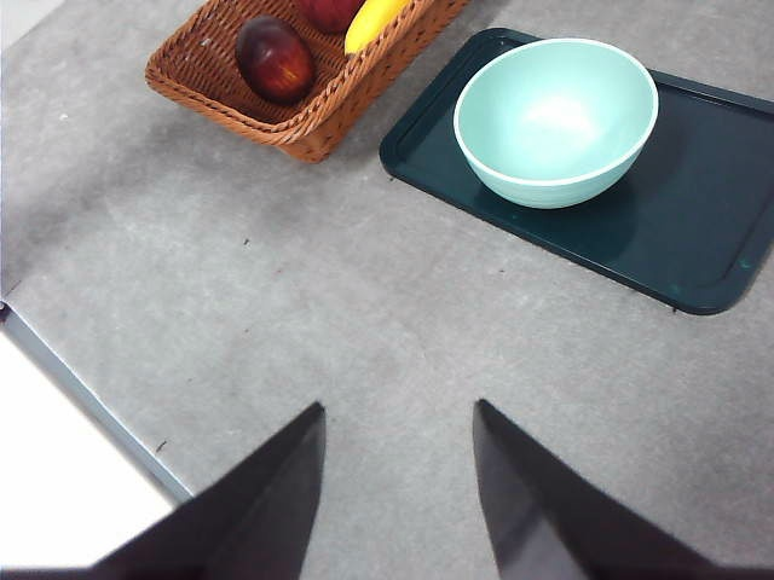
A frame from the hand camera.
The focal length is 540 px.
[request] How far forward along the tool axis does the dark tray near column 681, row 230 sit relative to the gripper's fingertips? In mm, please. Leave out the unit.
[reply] 223
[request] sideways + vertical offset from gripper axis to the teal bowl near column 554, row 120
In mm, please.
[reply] right 113 and up 43
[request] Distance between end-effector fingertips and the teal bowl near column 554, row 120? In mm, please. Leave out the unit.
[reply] 329
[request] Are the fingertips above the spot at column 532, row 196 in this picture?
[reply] no
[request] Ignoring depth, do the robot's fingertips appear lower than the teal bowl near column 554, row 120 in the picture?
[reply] yes
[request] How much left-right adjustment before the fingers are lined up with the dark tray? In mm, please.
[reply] right 175
